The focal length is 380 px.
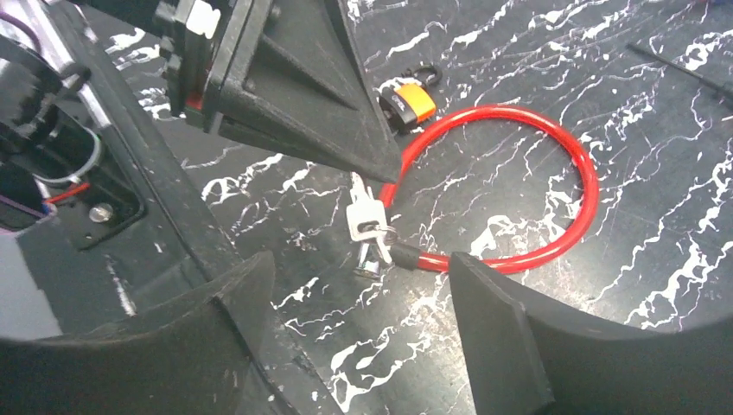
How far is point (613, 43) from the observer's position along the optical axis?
0.426 m

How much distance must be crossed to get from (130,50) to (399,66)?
1.061 feet

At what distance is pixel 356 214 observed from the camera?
0.530 ft

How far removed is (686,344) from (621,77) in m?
0.465

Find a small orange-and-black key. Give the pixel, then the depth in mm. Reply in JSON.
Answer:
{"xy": [406, 104], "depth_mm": 369}

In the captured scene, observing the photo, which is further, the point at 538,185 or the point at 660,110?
the point at 660,110

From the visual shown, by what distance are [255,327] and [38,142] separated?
1.044ft

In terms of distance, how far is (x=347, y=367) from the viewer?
11.83 inches

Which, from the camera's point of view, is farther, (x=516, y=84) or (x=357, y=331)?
(x=516, y=84)

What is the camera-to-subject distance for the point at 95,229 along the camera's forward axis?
0.349m

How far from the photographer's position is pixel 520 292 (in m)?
0.098

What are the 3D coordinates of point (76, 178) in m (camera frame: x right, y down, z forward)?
(-0.279, -0.031, 0.356)

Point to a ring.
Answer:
(391, 234)

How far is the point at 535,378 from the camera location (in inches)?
2.98

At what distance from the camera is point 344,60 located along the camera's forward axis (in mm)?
152

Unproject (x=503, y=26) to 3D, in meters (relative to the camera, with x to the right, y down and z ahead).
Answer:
(0.161, -0.219, 0.440)

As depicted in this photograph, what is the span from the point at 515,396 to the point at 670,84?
1.532ft

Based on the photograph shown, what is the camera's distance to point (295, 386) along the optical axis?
0.982 ft
